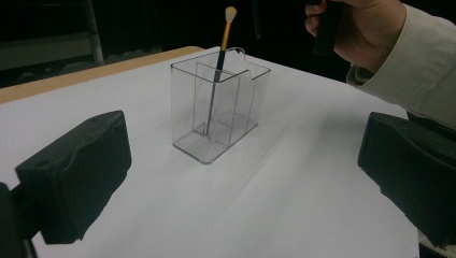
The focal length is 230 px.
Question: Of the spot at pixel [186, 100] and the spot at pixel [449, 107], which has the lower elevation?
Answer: the spot at pixel [186, 100]

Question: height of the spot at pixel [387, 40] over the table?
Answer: approximately 14.8cm

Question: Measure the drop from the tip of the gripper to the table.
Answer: approximately 12.8cm

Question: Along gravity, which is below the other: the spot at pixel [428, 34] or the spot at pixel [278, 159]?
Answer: the spot at pixel [278, 159]

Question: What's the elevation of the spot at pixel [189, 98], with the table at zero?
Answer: approximately 7.4cm

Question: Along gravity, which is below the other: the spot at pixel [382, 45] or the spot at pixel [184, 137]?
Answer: the spot at pixel [184, 137]

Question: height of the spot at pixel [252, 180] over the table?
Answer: approximately 0.0cm

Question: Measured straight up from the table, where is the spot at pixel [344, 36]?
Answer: approximately 14.1cm

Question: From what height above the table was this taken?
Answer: approximately 18.1cm

